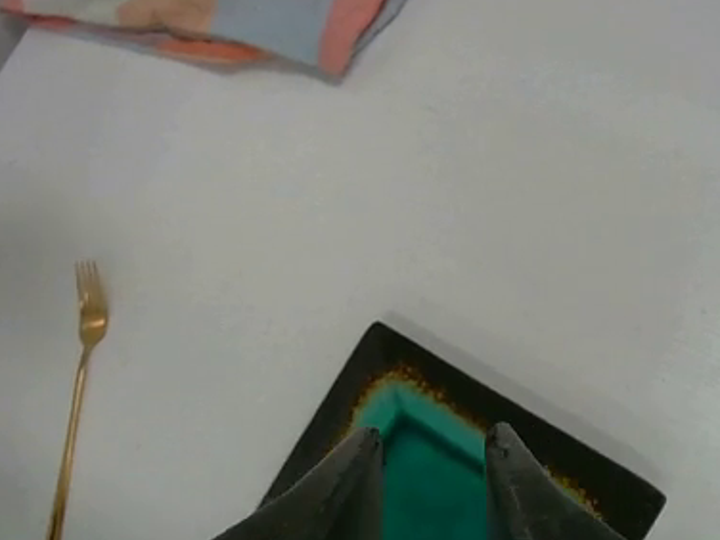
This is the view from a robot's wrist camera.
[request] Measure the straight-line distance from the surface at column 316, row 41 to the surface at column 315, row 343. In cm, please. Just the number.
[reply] 22.2
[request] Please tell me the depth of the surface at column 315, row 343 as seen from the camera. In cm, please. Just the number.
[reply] 51.4
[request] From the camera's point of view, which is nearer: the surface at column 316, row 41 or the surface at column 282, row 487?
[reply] surface at column 282, row 487
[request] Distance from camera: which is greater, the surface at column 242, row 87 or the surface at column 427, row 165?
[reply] surface at column 242, row 87
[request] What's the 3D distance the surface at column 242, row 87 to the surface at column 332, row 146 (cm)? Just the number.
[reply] 10.1
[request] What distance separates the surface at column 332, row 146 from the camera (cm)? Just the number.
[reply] 56.0
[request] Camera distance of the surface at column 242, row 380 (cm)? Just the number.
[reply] 52.7
